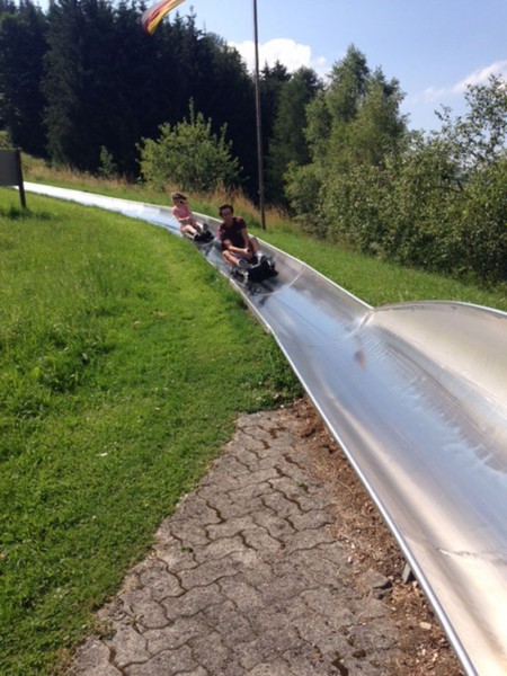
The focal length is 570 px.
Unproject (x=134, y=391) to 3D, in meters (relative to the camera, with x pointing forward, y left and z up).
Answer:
(4.25, 0.89, -0.40)

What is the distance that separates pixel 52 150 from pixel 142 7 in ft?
40.1

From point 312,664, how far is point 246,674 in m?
0.24

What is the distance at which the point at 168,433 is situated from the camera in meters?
3.65

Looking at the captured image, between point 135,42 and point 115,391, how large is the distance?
39148 millimetres

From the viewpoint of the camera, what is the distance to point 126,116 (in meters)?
36.4

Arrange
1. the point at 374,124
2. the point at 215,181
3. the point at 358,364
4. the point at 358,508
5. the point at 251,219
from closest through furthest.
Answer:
the point at 358,508
the point at 358,364
the point at 251,219
the point at 215,181
the point at 374,124

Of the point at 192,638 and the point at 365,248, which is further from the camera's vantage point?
the point at 365,248

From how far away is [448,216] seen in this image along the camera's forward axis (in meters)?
12.8

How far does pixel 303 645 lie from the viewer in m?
2.08

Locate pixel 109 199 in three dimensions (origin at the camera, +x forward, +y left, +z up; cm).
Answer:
(1582, 400, 384)

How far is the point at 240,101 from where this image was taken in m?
42.5

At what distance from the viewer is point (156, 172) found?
2080cm

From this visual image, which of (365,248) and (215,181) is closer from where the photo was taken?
(365,248)

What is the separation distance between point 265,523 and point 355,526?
0.44 meters

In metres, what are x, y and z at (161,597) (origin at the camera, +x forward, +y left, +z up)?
(2.33, 0.38, -1.07)

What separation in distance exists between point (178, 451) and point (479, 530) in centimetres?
173

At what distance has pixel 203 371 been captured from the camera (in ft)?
15.2

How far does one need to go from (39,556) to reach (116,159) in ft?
122

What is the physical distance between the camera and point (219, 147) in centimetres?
2083

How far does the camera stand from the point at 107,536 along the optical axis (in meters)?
2.70

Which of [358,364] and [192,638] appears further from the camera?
[358,364]

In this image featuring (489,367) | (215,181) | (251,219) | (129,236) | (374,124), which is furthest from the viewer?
(374,124)
